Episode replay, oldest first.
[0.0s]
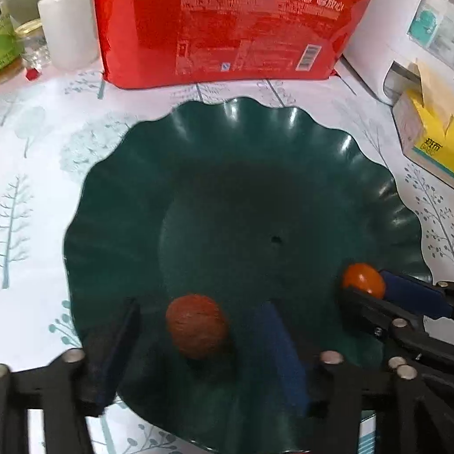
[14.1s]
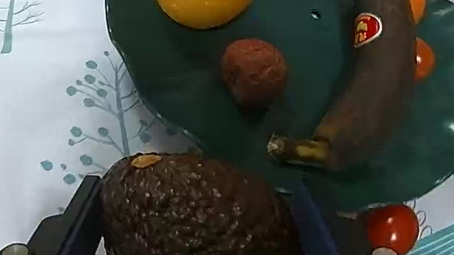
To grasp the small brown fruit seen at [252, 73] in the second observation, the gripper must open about 1.2 inches.
